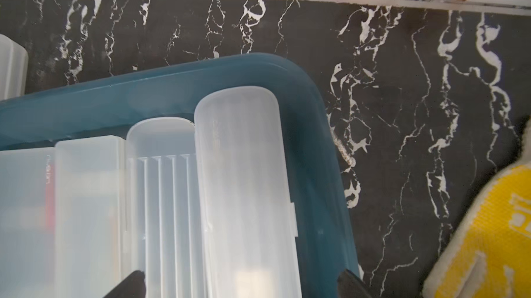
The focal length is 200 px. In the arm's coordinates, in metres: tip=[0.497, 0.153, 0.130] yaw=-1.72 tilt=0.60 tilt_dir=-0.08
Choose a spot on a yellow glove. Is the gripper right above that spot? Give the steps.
Yellow glove: pixel (467, 274)
Going straight down, the gripper lands at: (246, 246)
Gap right in the image: about 0.209 m
Gap up in the image: about -0.028 m
Image right, in the arm's axes = (cos(yaw), sin(yaw)) = (cos(-1.72), sin(-1.72)) = (-0.149, -0.989)
Image up, in the arm's axes = (-sin(yaw), cos(yaw)) = (0.989, -0.149)
Move = gap right * image right + gap up * image up = 0.209 * (-0.149, -0.989) + (-0.028) * (0.989, -0.149) = (-0.059, -0.203) m
New position = tip + move = (0.497, 0.153) + (-0.059, -0.203) = (0.438, -0.050) m
Length of the move = sqrt((-0.059)^2 + (-0.203)^2) = 0.211 m
Lined up (within 0.02 m)? 0.211 >= 0.02, so no
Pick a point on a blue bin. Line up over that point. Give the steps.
Blue bin: pixel (94, 108)
Going straight down, the gripper lands at: (246, 246)
Gap right in the image: about -0.130 m
Gap up in the image: about 0.107 m
Image right, in the arm's axes = (cos(yaw), sin(yaw)) = (cos(-1.72), sin(-1.72)) = (-0.149, -0.989)
Image up, in the arm's axes = (-sin(yaw), cos(yaw)) = (0.989, -0.149)
Move = gap right * image right + gap up * image up = -0.130 * (-0.149, -0.989) + 0.107 * (0.989, -0.149) = (0.125, 0.113) m
New position = tip + move = (0.497, 0.153) + (0.125, 0.113) = (0.622, 0.266) m
Length of the move = sqrt(0.125^2 + 0.113^2) = 0.169 m
Lined up before the move (within 0.02 m)? 0.169 >= 0.02, so no
